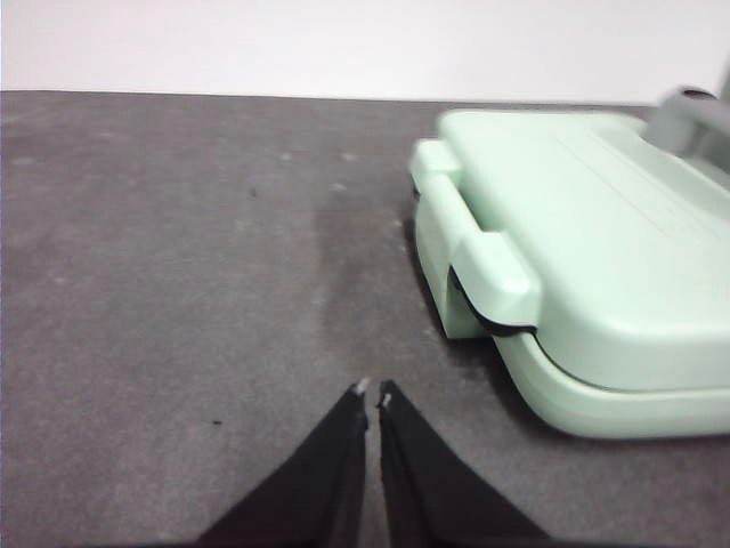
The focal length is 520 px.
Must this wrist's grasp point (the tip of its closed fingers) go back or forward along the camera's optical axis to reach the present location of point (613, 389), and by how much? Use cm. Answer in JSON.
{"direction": "forward", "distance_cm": 9.0}

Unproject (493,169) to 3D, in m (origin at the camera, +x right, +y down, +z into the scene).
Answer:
(0.071, -0.062, 0.306)

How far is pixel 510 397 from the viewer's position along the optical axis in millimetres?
276

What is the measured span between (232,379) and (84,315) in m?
0.11

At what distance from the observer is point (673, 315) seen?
0.20m

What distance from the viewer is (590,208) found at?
26.9cm

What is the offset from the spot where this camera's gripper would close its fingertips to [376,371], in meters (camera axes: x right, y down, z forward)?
(0.001, 0.024, 0.163)

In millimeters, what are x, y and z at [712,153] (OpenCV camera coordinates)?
(212, -76, 326)

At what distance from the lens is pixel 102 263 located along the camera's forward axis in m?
0.35

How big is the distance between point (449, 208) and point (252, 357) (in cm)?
14.0

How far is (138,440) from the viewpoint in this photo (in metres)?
0.24

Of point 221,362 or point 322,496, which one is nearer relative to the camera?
point 322,496

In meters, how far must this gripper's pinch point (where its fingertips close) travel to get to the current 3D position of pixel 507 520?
0.06

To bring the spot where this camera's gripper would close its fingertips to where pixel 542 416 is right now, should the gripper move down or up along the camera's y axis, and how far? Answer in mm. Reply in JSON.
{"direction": "down", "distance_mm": 35}

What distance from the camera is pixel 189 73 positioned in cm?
64.9

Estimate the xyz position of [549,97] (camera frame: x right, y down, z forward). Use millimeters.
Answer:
(247, -249, 731)

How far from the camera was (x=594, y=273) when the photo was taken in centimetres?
22.2

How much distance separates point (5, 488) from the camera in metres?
0.22

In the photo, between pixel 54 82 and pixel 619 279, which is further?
pixel 54 82

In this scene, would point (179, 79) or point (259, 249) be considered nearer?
point (259, 249)

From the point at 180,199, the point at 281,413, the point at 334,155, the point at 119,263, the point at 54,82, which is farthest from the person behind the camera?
the point at 54,82

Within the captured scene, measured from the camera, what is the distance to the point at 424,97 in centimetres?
70.8

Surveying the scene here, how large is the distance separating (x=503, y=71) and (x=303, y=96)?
27.0 cm

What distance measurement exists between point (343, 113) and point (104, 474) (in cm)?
50.9

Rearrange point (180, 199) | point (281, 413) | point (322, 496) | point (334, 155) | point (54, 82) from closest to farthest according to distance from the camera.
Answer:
point (322, 496) → point (281, 413) → point (180, 199) → point (334, 155) → point (54, 82)

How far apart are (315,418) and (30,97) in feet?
1.99

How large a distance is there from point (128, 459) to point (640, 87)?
0.79m
